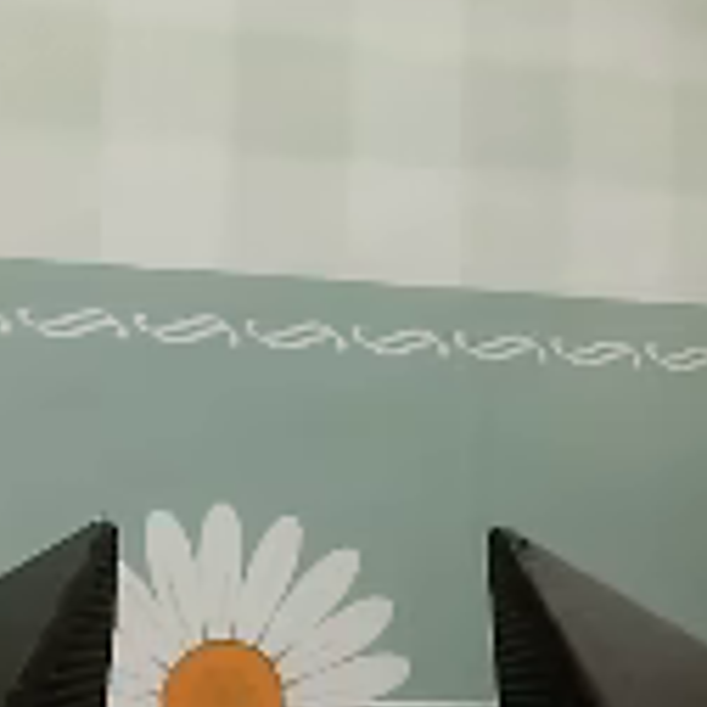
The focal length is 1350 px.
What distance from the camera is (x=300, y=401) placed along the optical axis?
1.381 ft

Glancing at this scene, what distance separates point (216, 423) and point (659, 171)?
0.18m

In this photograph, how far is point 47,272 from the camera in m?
0.40

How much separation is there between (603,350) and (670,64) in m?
0.10

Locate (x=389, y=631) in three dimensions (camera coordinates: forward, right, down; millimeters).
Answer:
(421, 11, 87)

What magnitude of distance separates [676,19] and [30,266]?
0.791 ft

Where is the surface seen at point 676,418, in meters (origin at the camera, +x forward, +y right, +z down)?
(0.461, 0.110, 0.022)

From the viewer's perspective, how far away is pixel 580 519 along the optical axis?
1.462ft

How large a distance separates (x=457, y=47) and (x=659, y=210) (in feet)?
0.29

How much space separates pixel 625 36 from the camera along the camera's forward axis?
47.0cm

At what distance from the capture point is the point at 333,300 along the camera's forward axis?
428 millimetres

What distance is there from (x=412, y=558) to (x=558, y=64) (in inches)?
6.88

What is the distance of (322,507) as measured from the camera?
419mm

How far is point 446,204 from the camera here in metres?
0.44

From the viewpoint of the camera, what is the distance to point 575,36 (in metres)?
0.46

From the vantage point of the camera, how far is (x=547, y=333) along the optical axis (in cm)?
45.0

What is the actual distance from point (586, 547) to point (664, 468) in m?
0.04

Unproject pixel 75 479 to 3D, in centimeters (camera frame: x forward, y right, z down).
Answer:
(39.7, -8.2, 3.7)
